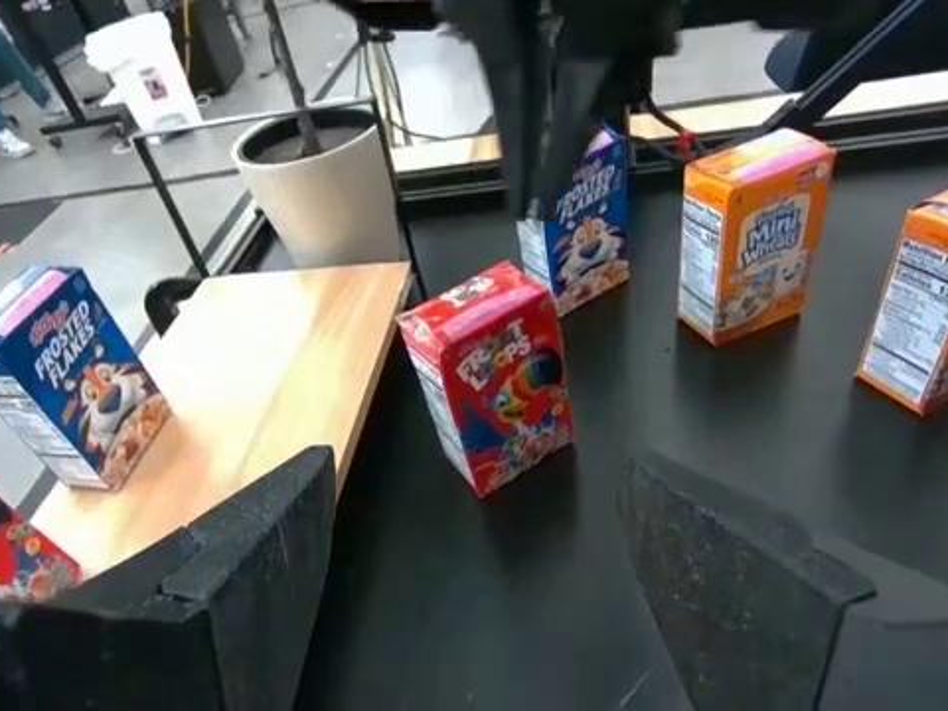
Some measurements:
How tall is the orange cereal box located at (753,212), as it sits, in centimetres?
~12.2cm

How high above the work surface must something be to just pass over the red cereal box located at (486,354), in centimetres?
~12.3cm

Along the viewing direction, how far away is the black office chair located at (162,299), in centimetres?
~61.4cm

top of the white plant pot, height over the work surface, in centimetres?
~12.8cm

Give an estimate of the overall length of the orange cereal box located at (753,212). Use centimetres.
~12.7cm

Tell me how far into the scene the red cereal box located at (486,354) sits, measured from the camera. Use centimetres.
~33.1cm

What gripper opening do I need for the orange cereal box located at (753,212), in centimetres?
~8.6cm

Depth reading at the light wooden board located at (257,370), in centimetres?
~46.1cm

